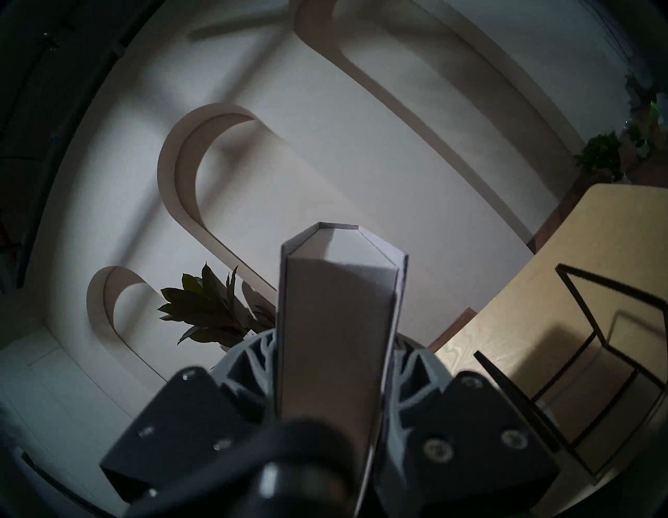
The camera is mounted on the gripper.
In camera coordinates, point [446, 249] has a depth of 143.4 centimeters.
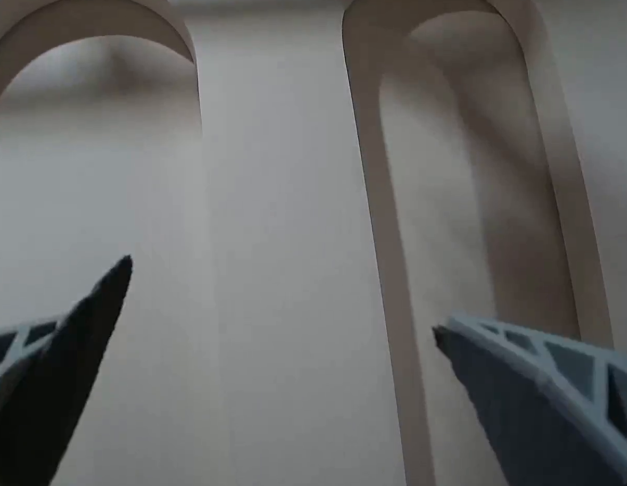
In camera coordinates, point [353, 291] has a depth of 158.5 centimeters.
